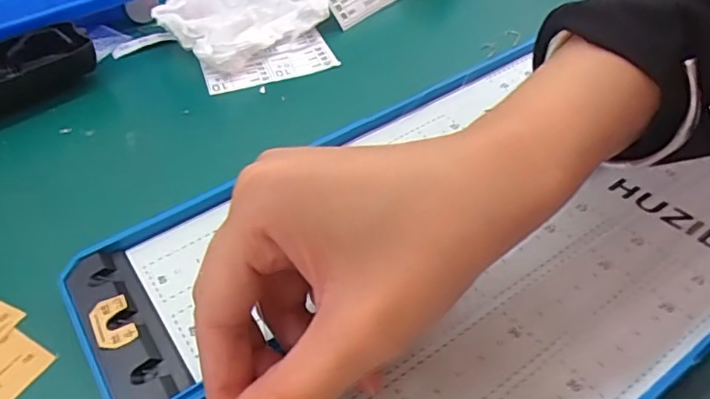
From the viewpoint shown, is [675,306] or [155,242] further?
[155,242]

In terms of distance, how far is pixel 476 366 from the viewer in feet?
0.663

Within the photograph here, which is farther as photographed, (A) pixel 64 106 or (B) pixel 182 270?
(A) pixel 64 106

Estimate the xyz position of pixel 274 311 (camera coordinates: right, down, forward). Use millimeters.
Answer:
(-28, 39, 198)

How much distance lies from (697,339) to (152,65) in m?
0.344

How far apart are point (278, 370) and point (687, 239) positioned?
6.97 inches

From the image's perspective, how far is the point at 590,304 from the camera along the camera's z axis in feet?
0.721

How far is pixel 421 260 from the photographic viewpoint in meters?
0.161

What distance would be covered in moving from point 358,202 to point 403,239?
0.054 feet

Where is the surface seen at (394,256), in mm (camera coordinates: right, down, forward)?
(11, 16, 161)

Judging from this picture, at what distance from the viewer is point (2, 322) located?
0.743 ft

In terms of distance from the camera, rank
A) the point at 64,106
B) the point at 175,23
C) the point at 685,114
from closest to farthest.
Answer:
the point at 685,114
the point at 64,106
the point at 175,23

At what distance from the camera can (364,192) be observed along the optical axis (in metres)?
0.166

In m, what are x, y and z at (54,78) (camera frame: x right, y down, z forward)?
(-0.187, -0.076, 0.342)

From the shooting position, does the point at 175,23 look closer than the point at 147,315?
No

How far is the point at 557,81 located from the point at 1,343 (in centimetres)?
23.0

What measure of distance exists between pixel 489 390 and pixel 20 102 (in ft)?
1.009

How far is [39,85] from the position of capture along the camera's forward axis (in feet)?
1.104

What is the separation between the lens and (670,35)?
0.640 ft

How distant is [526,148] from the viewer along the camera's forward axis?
17.3 centimetres

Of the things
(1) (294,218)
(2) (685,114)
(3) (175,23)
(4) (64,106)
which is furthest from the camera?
(3) (175,23)

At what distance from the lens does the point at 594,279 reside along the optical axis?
228mm

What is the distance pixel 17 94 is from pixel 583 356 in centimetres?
33.1
